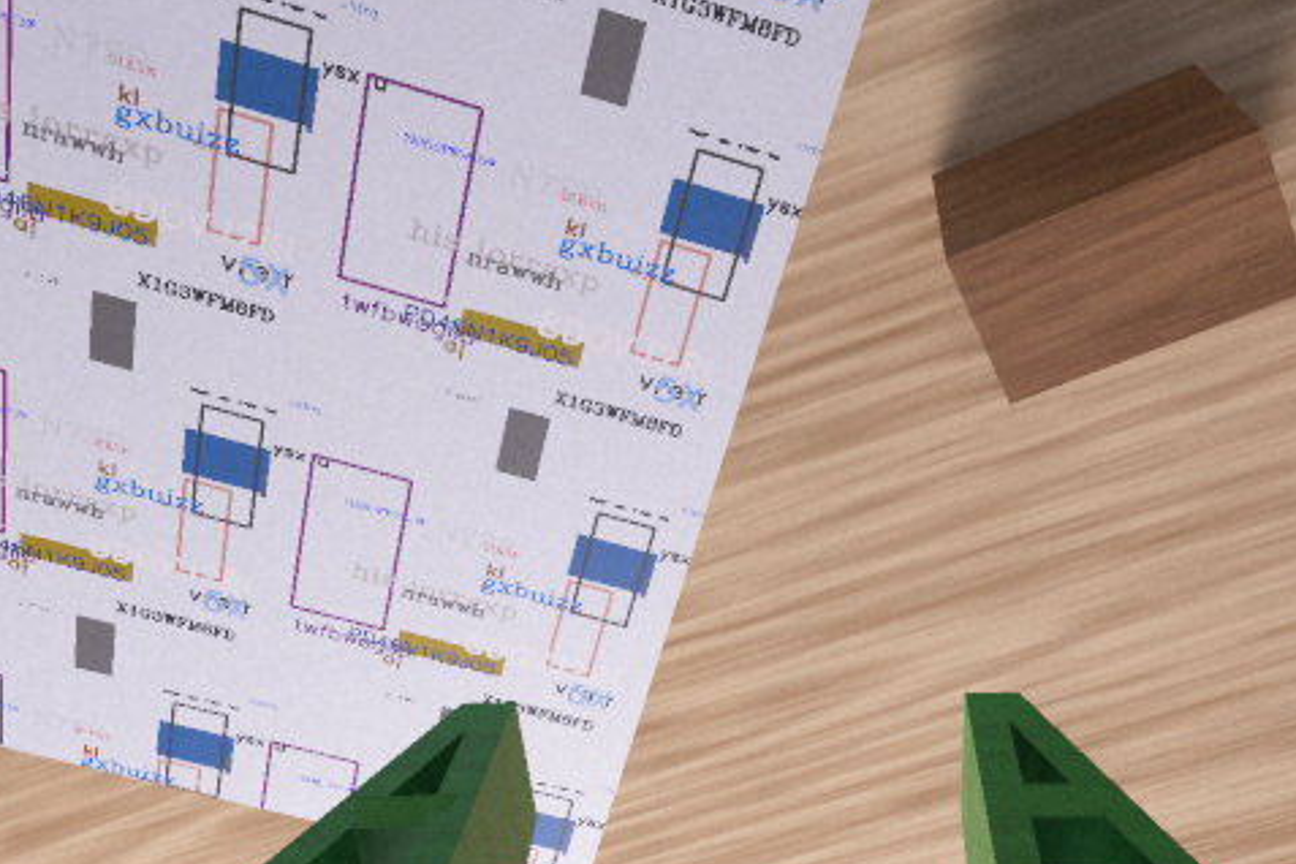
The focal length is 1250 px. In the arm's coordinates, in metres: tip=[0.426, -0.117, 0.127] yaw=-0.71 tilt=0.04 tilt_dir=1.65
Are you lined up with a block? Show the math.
Block: pixel (1118, 232)
Going straight down, the gripper lands at: (804, 231)
Gap right in the picture ≈ 0.052 m
Gap up in the picture ≈ 0.016 m
Picture right, in the arm's axes = (cos(yaw), sin(yaw)) = (cos(-0.71), sin(-0.71)) = (0.758, -0.652)
Picture up, in the arm's axes = (-sin(yaw), cos(yaw)) = (0.652, 0.758)
Move = gap right × picture right + gap up × picture up = 0.052 × (0.758, -0.652) + 0.016 × (0.652, 0.758) = (0.050, -0.022) m
Goal = tip + move = (0.426, -0.117) + (0.050, -0.022) = (0.476, -0.139) m
Distance to move = √(0.050² + (-0.022)²) = 0.055 m
Lined up (within 0.02 m)? 0.055 ≥ 0.02, so no
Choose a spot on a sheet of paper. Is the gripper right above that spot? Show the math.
Sheet of paper: pixel (267, 210)
Going straight down, the gripper lands at: (804, 231)
Gap right in the picture ≈ -0.109 m
Gap up in the picture ≈ 0.007 m
Picture right, in the arm's axes = (cos(yaw), sin(yaw)) = (cos(-0.71), sin(-0.71)) = (0.758, -0.652)
Picture up, in the arm's axes = (-sin(yaw), cos(yaw)) = (0.652, 0.758)
Move = gap right × picture right + gap up × picture up = -0.109 × (0.758, -0.652) + 0.007 × (0.652, 0.758) = (-0.078, 0.076) m
Goal = tip + move = (0.426, -0.117) + (-0.078, 0.076) = (0.348, -0.041) m
Distance to move = √((-0.078)² + 0.076²) = 0.109 m
Lined up (within 0.02 m)? 0.109 ≥ 0.02, so no
